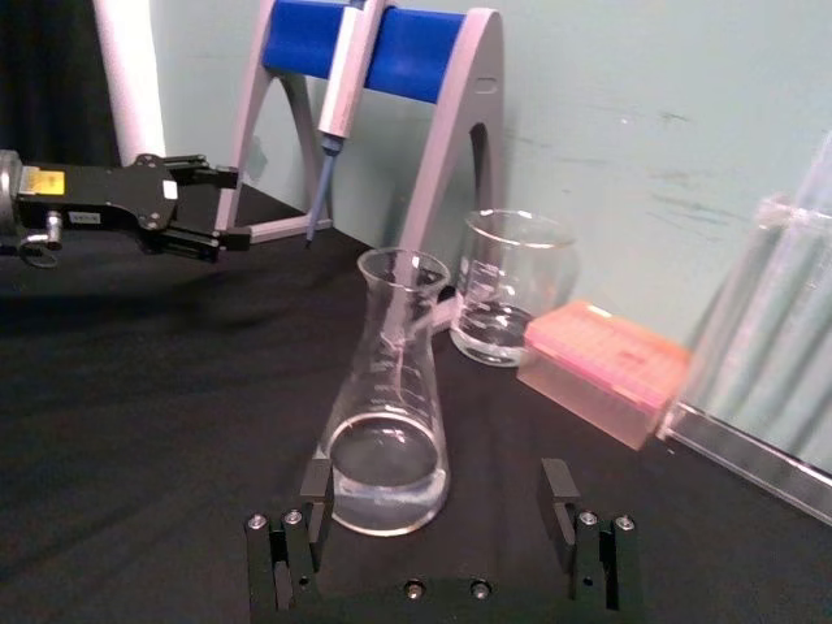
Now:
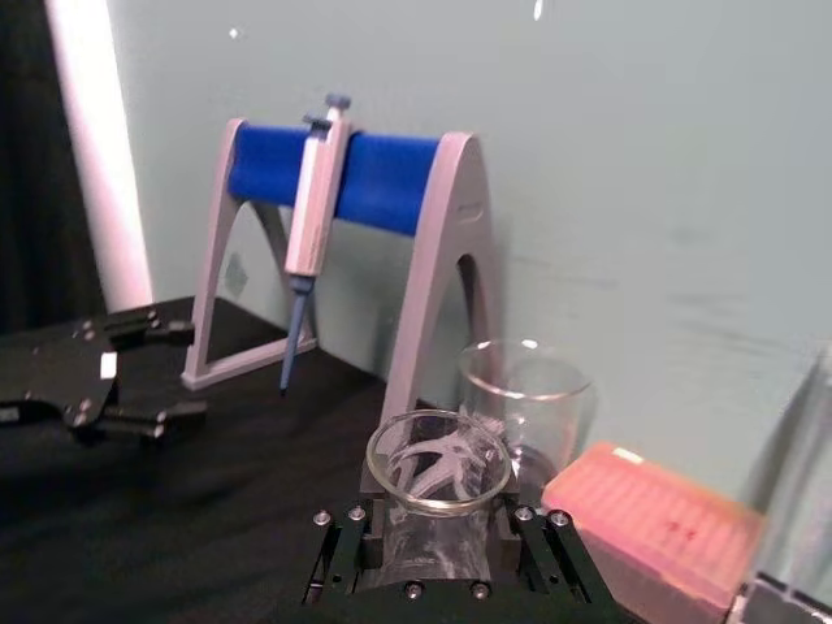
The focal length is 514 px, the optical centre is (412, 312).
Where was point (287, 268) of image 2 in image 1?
[320, 130]
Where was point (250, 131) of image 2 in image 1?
[287, 5]
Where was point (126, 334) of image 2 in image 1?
[181, 169]
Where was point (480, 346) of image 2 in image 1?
[483, 213]
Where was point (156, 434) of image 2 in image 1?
[213, 245]
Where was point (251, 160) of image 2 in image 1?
[287, 34]
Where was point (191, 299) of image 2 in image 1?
hidden
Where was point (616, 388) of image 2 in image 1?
[597, 256]
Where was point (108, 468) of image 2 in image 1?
[155, 297]
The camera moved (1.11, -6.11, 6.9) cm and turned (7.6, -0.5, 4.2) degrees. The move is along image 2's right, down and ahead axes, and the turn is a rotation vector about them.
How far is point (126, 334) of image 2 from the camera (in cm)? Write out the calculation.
Match in image 1: (181, 169)
Lens distortion: small
With the camera's turn undone = (181, 169) rotated by (-7.6, 0.5, -4.2) degrees = (185, 257)
Disparity in y = 257 - 334 = -77 px
Pixels from centre = 257 - 312 = -55 px
Depth = (focal length * move down - pixels from centre * move ahead) / disparity = (514 * (-6.11) - (-55) * 6.9) / (-77) = (-3140.54 - (-379.5)) / (-77) = -2761.04 / (-77) = 35.9 cm
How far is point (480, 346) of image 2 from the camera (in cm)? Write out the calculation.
Match in image 1: (483, 213)
Lens distortion: small
With the camera's turn undone = (483, 213) rotated by (-7.6, 0.5, -4.2) degrees = (481, 277)
Disparity in y = 277 - 346 = -69 px
Pixels from centre = 277 - 312 = -35 px
Depth = (focal length * move down - pixels from centre * move ahead) / disparity = (514 * (-6.11) - (-35) * 6.9) / (-69) = (-3140.54 - (-241.5)) / (-69) = -2899.04 / (-69) = 42.0 cm
